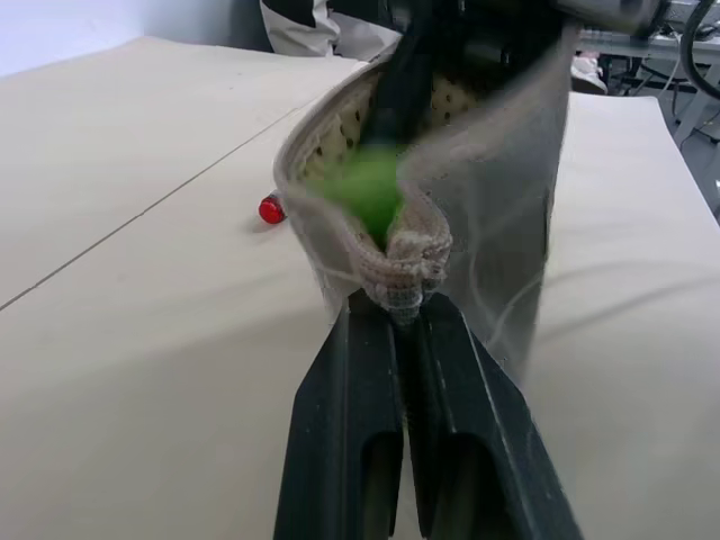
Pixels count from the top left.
The real-world distance between the spot at (403, 276) and the spot at (284, 174) is approximately 0.069 metres.
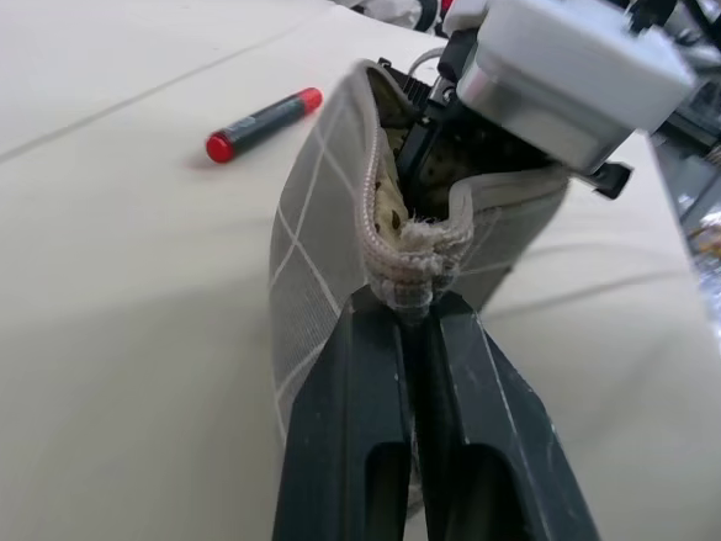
The real-world distance between the spot at (417, 181) and the spot at (337, 132) is approximately 0.029 metres.
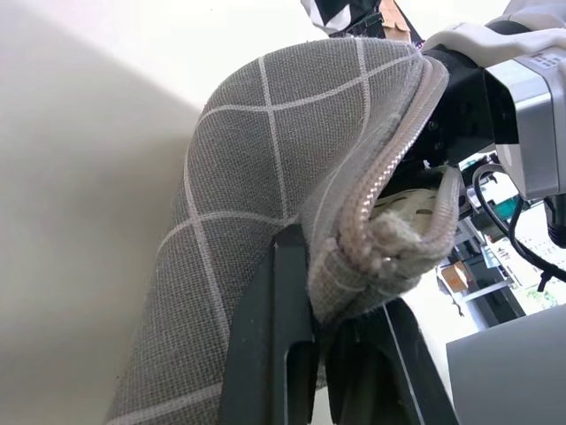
The real-world distance between the spot at (234, 303) and the spot at (328, 84) is approximately 0.078 metres.
